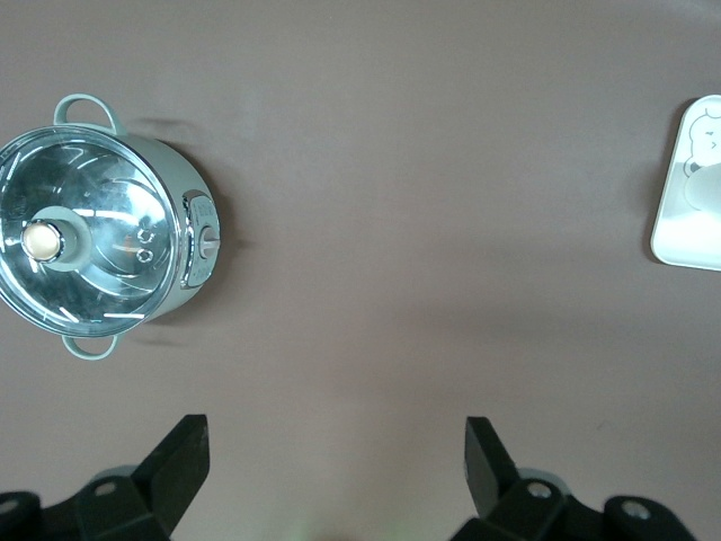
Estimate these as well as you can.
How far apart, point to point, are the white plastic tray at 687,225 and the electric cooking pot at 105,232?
~76.8 centimeters
